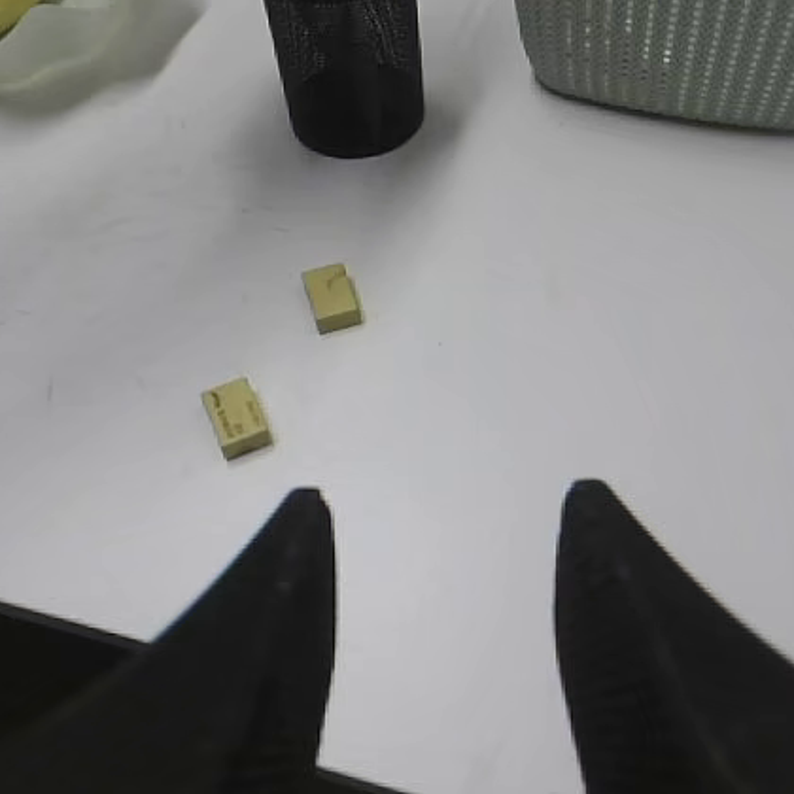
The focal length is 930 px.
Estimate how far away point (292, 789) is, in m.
0.092
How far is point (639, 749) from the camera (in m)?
0.083
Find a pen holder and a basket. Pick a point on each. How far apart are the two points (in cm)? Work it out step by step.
Pen holder: pixel (341, 53), depth ≈ 45.6 cm
Basket: pixel (707, 21), depth ≈ 45.2 cm
Difference across the image ≈ 17.9 cm
Depth difference = 45.6 - 45.2 = 0.4 cm
Distance = √(difference across the image² + depth difference²) = √(17.9² + 0.4²) = 17.9 cm
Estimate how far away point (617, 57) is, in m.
0.483
